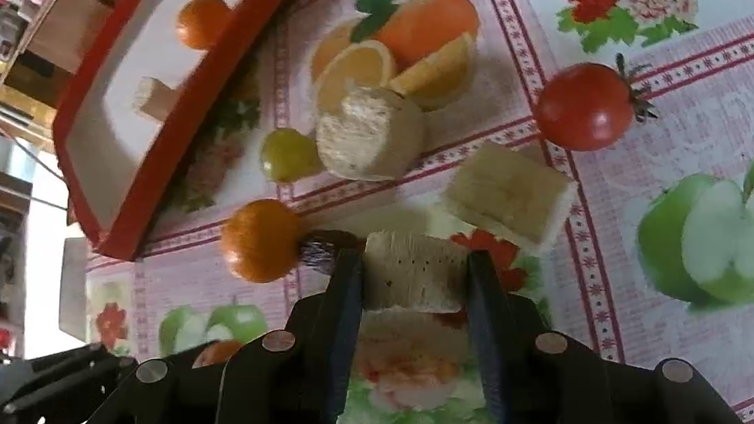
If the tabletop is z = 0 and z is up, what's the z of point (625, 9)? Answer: Its height is 0.0 cm.
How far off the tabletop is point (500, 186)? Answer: Its height is 2.6 cm.
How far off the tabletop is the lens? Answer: The camera is at 14.5 cm.
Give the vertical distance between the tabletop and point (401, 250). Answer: Its height is 4.3 cm.
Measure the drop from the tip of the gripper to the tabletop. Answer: The tips are 2.3 cm up.
